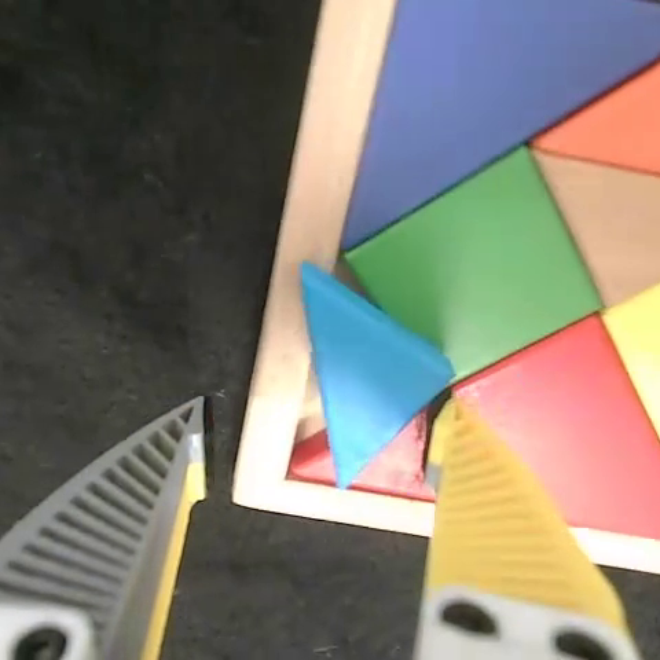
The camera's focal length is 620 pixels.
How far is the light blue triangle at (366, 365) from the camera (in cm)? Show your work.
Real size ≈ 2.4 cm
Endpoints: (318, 376), (440, 350)
Size in pixels = √((440 − 318)² + (376 − 350)²) = 125 px
Distance = focal length × real size / size in pixels = 620 × 2.4 / 125 = 11.9 cm
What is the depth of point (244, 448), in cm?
13.6
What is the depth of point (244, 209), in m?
0.119
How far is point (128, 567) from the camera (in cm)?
8.4
